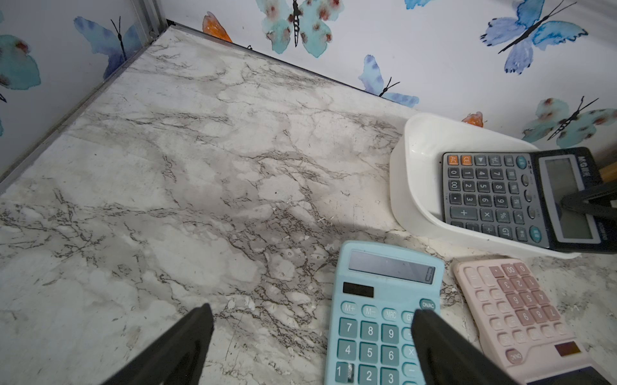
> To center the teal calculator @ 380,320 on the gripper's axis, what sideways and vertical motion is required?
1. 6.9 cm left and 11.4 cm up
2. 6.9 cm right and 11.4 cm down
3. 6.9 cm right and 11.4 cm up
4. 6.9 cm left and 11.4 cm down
2
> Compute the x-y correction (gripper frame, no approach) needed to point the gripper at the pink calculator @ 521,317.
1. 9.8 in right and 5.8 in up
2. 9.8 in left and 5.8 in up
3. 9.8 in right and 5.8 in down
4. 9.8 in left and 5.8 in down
3
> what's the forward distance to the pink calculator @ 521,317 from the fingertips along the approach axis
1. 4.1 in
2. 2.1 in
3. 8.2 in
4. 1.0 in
1
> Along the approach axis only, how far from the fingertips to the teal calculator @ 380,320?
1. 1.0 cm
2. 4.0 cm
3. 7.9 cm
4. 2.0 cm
3
